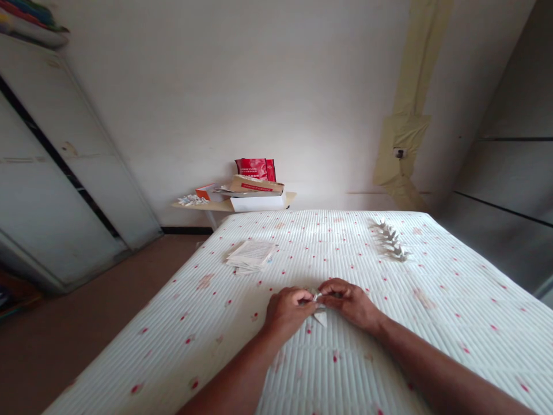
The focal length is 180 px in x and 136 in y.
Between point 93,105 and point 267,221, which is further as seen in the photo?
point 93,105

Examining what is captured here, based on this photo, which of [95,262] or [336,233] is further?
[95,262]

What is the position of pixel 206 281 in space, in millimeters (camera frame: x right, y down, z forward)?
(-167, 241, 478)

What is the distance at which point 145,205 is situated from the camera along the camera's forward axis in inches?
71.63

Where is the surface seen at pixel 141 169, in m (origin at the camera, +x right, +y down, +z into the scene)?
(-1.098, -0.421, 1.661)

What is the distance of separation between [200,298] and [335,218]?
1.742 ft

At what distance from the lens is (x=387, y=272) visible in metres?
0.419

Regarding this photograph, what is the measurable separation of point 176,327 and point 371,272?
431 mm

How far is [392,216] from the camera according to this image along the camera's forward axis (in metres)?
0.671

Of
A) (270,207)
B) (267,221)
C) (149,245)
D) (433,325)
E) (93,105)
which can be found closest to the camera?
(433,325)

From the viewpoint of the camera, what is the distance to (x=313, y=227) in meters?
0.666

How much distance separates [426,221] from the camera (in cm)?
62.1

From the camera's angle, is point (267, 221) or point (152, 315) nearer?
point (152, 315)

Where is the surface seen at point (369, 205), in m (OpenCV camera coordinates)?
(0.747, -0.025, 1.355)

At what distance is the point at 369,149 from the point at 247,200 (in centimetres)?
92.8

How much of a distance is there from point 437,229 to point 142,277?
7.472ft

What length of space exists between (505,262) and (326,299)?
1056 millimetres

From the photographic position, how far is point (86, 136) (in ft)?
4.458

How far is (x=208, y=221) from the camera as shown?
1.577 metres

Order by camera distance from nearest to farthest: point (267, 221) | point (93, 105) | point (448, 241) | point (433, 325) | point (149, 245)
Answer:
1. point (433, 325)
2. point (448, 241)
3. point (267, 221)
4. point (93, 105)
5. point (149, 245)

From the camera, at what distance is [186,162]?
5.049 ft

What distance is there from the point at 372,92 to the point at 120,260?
239.9 cm

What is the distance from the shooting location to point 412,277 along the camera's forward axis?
393 millimetres
